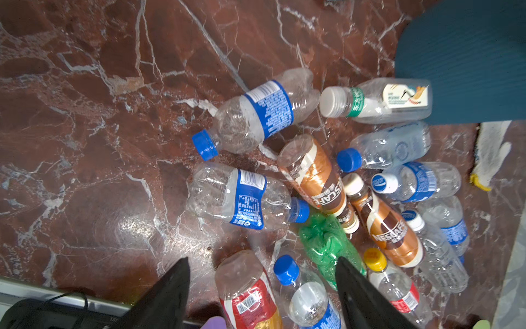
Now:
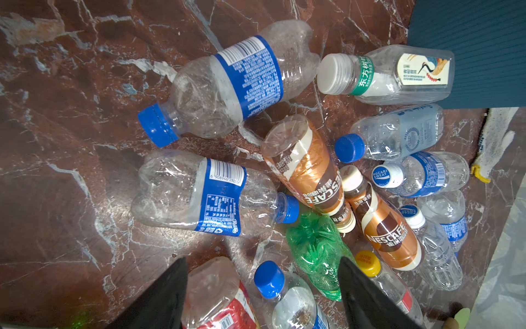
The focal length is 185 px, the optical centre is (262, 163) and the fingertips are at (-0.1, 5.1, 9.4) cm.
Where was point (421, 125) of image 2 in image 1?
[409, 140]
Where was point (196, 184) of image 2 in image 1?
[229, 188]
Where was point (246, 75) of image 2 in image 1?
[267, 108]
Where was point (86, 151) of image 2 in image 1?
[151, 165]
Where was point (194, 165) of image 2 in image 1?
[229, 173]
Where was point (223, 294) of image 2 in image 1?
[250, 275]
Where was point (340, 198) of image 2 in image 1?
[342, 200]
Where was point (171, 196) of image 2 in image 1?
[210, 197]
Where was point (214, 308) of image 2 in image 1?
[244, 285]
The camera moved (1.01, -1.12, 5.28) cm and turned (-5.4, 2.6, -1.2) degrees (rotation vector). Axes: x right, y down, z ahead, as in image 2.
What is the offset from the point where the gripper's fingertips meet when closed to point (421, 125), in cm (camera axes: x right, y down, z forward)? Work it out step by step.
In image 1: (409, 140)
Lens distortion: small
Without the rotation = (409, 140) rotated by (5.4, -2.6, 1.2) degrees = (398, 126)
Parallax in x = 398 - 421 = -23 px
Pixels from centre = 398 - 262 = 136 px
Depth = (focal length * move right - pixels from centre * move ahead) / parallax = (185 * 1.01 - 136 * 5.28) / (-23) = (186.85 - 718.08) / (-23) = -531.23 / (-23) = 23.1 cm
Right of the camera: about 20.0 cm
Down from the camera: about -4.4 cm
From the fingertips = (right, down, depth) - fingertips = (20.0, -4.4, 23.1) - (-0.1, 5.1, 9.4) = (20.1, -9.5, 13.7) cm
Between the fingers? no
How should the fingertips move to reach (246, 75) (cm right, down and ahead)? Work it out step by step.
In image 1: (267, 108)
Lens distortion: small
Without the rotation = (267, 108) rotated by (5.4, -2.6, 1.2) degrees = (260, 88)
Parallax in x = 260 - 246 = 14 px
Pixels from centre = 260 - 262 = -2 px
Depth = (focal length * move right - pixels from centre * move ahead) / parallax = (185 * 1.01 - (-2) * 5.28) / 14 = (186.85 - (-10.56)) / 14 = 197.41 / 14 = 14.1 cm
Right of the camera: about -1.2 cm
Down from the camera: about -6.3 cm
From the fingertips = (right, down, depth) - fingertips = (-1.2, -6.3, 14.1) - (-0.1, 5.1, 9.4) = (-1.1, -11.4, 4.7) cm
Between the fingers? no
